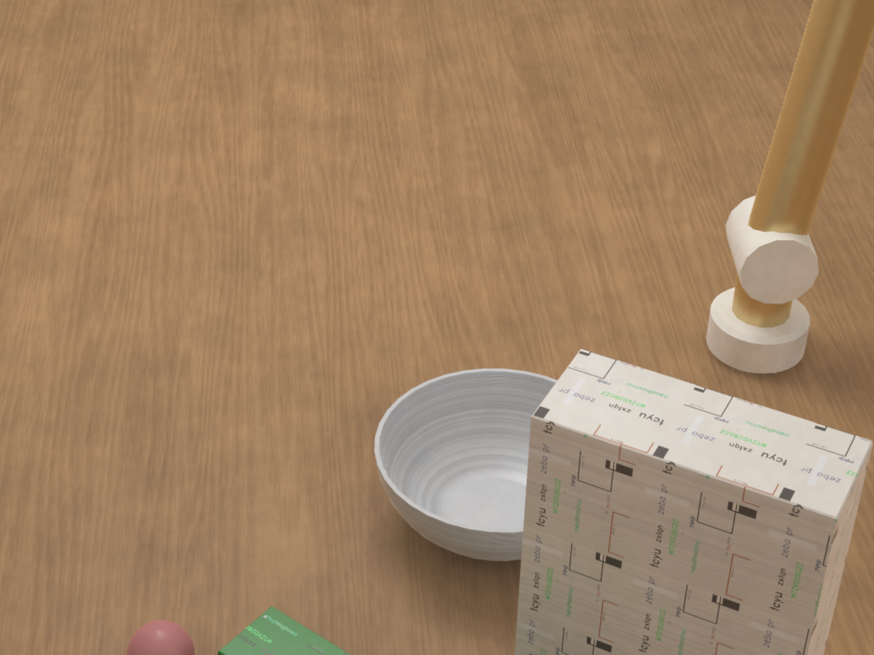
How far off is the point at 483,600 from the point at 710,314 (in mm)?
323

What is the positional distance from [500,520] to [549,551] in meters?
0.21

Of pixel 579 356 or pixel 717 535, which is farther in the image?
pixel 579 356

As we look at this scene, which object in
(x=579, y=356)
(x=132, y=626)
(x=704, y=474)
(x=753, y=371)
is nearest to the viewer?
(x=704, y=474)

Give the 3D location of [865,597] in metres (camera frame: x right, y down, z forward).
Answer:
(0.274, 0.173, 1.066)

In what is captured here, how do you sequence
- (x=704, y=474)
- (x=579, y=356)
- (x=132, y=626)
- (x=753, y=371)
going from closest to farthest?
(x=704, y=474) < (x=579, y=356) < (x=132, y=626) < (x=753, y=371)

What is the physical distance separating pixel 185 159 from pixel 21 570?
510mm

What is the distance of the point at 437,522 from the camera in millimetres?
1030

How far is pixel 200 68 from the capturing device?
5.295ft

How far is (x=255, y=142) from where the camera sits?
150.4 cm

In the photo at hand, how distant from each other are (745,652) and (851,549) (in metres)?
0.25

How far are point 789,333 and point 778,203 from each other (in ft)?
0.36

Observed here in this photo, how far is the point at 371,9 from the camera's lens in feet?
5.65

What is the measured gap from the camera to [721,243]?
138.8 centimetres

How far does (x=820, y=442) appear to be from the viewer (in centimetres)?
84.5

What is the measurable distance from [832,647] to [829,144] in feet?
1.13

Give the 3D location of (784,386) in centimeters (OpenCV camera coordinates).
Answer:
(25.7, 4.4, 123.7)

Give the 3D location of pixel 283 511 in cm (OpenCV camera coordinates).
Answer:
(-10.3, 12.3, 112.0)

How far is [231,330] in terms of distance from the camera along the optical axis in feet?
4.20

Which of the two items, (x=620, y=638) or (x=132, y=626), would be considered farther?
(x=132, y=626)

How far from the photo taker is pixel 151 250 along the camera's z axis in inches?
53.66

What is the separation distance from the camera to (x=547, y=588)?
0.92 meters

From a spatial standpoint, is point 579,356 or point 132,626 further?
point 132,626
